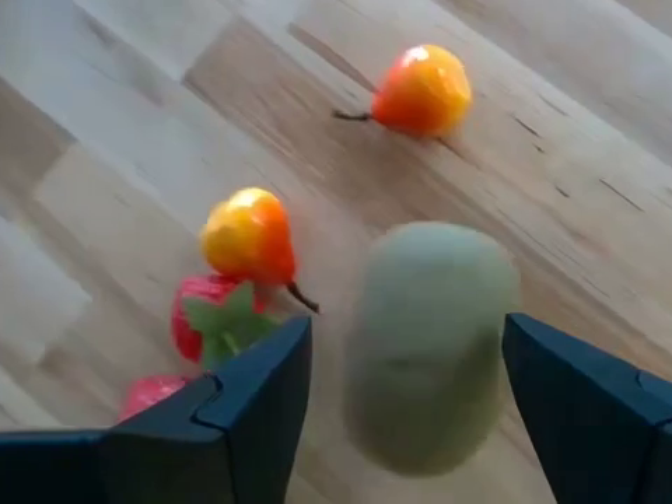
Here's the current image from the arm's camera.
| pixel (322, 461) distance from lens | 17 centimetres |
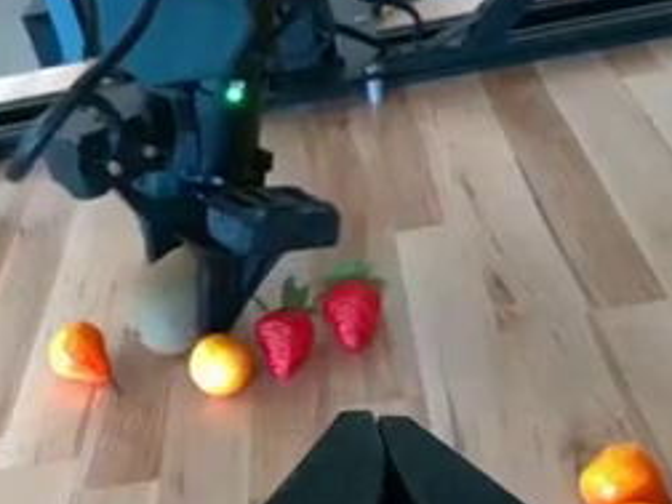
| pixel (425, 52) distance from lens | 70 centimetres |
